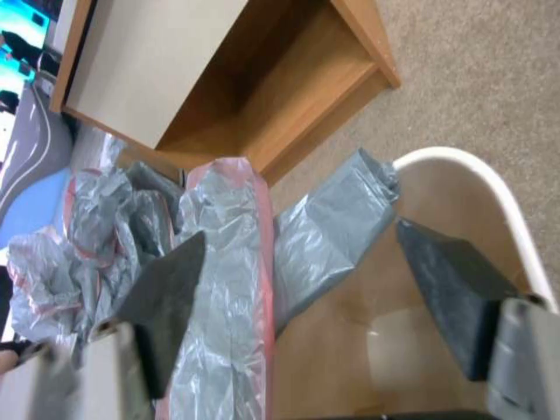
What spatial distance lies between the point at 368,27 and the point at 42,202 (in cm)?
523.8

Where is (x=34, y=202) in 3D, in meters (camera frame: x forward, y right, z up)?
(4.076, -3.568, 0.090)

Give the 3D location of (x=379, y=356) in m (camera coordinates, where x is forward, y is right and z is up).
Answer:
(0.429, 0.149, -0.166)

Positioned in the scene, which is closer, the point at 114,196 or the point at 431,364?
the point at 431,364

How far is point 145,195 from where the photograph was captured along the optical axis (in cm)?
92.9

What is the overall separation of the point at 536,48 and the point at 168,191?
3.189ft

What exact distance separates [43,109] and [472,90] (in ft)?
17.06

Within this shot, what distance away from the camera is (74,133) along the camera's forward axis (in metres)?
4.52

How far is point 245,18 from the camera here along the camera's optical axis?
28.00 inches

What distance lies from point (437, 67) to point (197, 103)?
1.637 feet

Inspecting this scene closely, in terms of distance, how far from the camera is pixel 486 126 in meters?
0.40

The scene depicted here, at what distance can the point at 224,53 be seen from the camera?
76.3 cm

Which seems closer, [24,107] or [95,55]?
[95,55]

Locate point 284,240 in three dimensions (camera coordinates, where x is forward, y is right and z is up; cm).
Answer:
(20.5, 0.2, -1.6)

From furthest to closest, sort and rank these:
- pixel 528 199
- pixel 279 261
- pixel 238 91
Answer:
pixel 238 91 → pixel 528 199 → pixel 279 261

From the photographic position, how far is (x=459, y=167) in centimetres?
15.2

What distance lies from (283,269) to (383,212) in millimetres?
74

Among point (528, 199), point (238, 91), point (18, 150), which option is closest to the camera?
point (528, 199)

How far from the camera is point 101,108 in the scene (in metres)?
0.47

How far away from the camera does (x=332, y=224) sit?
0.18 meters

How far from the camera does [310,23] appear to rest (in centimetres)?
62.3

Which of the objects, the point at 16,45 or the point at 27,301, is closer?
the point at 27,301

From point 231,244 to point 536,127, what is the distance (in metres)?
0.40
